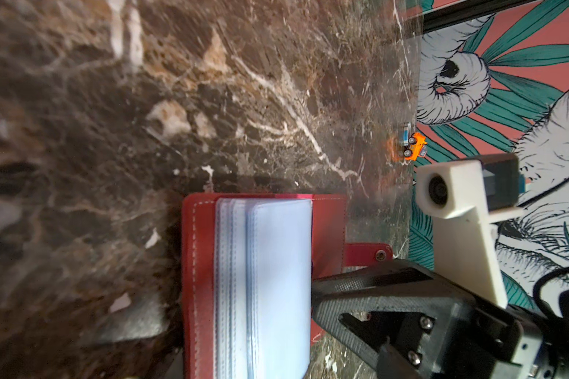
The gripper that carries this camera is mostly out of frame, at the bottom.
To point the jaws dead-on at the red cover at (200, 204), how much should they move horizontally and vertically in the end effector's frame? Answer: Left 2.8 cm, up 5.1 cm.
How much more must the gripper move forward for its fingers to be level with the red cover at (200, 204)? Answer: 2.0 cm.
